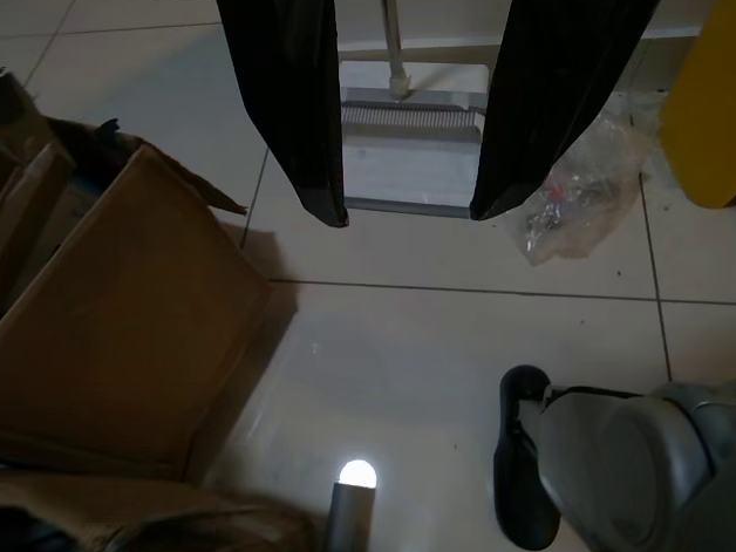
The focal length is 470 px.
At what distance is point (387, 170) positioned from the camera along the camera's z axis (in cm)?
68.9

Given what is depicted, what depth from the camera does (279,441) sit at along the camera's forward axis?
56.7 cm

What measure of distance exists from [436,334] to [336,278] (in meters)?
0.156

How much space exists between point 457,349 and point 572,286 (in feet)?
0.549

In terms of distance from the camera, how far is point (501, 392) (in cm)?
55.6

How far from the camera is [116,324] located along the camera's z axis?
1.204ft

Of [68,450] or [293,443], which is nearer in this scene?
[68,450]

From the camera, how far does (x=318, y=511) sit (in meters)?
0.531

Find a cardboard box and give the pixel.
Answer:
[118,334]

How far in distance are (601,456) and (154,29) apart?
3.407ft

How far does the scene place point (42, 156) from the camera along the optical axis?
328mm

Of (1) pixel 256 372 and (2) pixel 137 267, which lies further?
(1) pixel 256 372

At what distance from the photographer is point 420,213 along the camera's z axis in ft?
2.181

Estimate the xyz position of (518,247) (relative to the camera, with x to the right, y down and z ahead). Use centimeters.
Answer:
(20.0, -3.7, 62.0)

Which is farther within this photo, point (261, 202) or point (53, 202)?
point (261, 202)

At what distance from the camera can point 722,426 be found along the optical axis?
0.633 feet

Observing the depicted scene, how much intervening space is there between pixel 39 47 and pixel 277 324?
82.0 cm

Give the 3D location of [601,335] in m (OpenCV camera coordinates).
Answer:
(0.285, 0.073, 0.564)

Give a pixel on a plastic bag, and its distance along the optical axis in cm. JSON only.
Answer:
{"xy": [577, 204], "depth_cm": 59.5}
